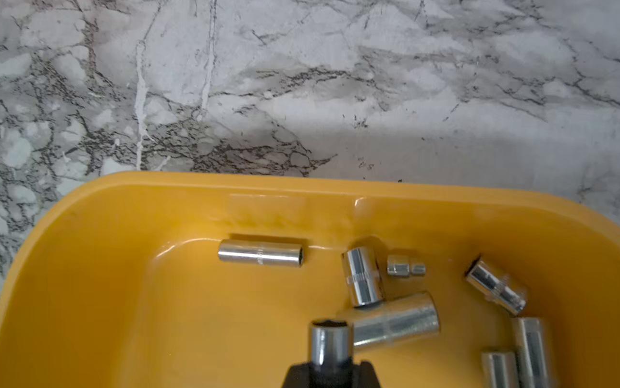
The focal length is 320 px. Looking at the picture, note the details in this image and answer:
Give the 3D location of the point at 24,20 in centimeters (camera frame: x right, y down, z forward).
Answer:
(-22.9, -13.0, 27.8)

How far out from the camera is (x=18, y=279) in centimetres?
13.5

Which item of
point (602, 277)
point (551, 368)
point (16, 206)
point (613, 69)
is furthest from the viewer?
point (16, 206)

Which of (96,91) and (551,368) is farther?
(96,91)

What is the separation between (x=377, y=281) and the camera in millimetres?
153

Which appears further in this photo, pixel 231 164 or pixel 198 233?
pixel 231 164

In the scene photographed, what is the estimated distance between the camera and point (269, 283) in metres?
0.177

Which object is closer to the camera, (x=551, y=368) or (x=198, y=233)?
(x=551, y=368)

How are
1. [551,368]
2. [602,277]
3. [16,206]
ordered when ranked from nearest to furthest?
[602,277]
[551,368]
[16,206]

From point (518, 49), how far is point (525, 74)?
0.016 meters

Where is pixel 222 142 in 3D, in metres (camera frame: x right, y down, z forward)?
(-0.055, -0.031, 0.212)

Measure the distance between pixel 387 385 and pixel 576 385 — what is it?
8.0cm

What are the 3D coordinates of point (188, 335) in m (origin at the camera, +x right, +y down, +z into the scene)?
(-0.067, 0.073, 0.181)

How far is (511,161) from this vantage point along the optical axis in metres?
0.172

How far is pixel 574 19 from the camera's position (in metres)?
0.184

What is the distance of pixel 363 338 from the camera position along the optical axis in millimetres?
148

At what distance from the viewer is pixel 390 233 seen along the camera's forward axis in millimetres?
151

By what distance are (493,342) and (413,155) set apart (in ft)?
0.324

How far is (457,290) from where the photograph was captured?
0.513ft

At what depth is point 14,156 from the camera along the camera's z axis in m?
0.243

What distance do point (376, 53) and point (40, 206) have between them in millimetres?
241

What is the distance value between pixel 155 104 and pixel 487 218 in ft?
0.709

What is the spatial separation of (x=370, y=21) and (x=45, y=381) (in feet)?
0.810
